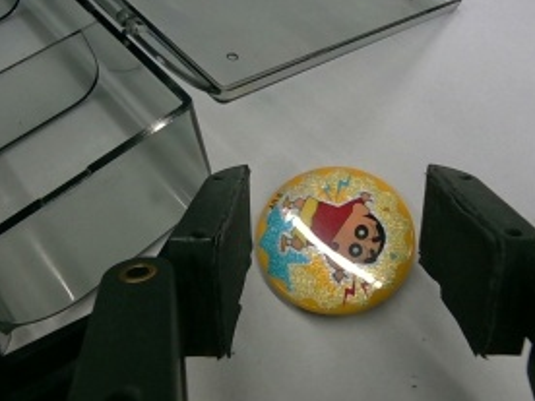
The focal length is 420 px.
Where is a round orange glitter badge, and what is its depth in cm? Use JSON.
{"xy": [334, 225], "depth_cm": 11.7}
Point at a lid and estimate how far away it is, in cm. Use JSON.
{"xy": [243, 10], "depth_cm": 16.9}
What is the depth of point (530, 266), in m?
0.064
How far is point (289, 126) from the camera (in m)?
0.141
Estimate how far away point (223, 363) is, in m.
0.105
